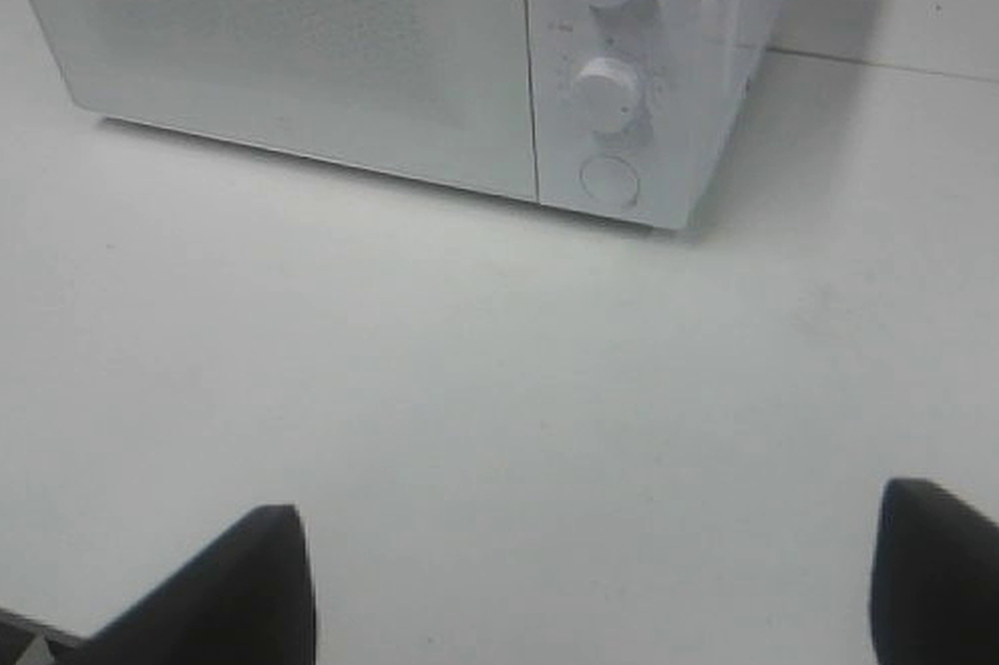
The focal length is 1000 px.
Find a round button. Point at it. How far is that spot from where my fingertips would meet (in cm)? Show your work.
Where the fingertips would meet: pixel (575, 563), depth ≈ 12.0 cm
Round button: pixel (610, 179), depth ≈ 57.7 cm
Ahead = object depth - fingertip depth = 57.7 - 12.0 = 45.7 cm
Right of the fingertips ≈ 2.1 cm
Down from the fingertips ≈ -10.2 cm
Total distance = √(ahead² + right² + down²) = √(45.7² + 2.1² + (-10.2)²) = 46.9 cm
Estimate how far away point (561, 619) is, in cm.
42.3
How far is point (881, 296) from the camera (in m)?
0.573
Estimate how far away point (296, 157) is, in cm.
65.7
